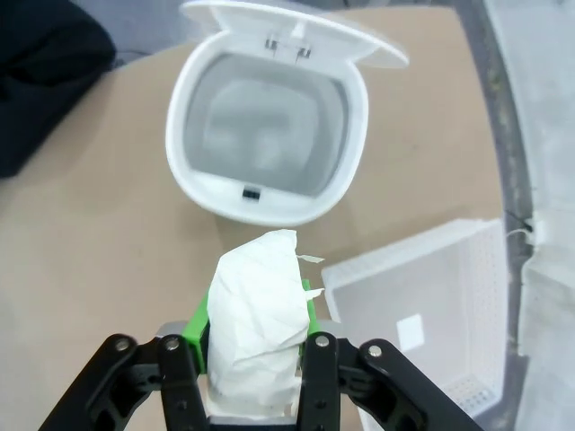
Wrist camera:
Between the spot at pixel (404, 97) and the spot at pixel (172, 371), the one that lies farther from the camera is the spot at pixel (404, 97).
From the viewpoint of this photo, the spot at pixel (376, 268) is 12 inches away.
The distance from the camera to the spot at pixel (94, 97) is 12 inches.
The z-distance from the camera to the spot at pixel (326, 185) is 9 inches.
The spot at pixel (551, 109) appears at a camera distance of 39 inches.
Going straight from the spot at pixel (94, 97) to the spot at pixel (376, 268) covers 14 inches.
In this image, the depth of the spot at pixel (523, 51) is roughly 41 inches.
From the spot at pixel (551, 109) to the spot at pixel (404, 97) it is 48 inches.
